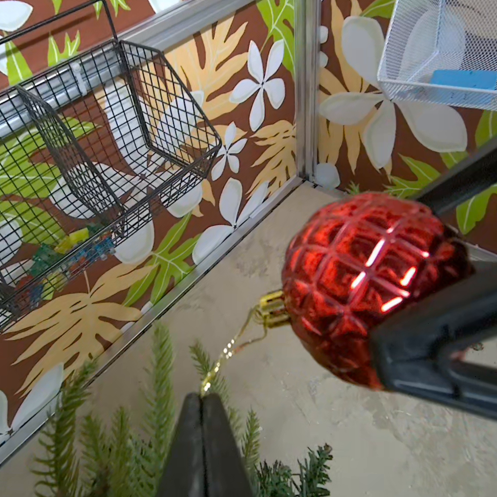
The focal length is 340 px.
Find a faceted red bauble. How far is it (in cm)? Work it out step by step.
Pixel: (366, 279)
Opposite edges: (308, 351), (422, 204)
Size in pixels = √((422 − 308)² + (351 − 204)²) = 186 px
True size ≈ 5.1 cm
Distance from the camera = focal length × true size ÷ size in pixels = 340 × 5.1 ÷ 186 = 9.3 cm
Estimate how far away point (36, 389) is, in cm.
52.9
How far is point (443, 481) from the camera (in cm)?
37.5
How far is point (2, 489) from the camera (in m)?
0.462
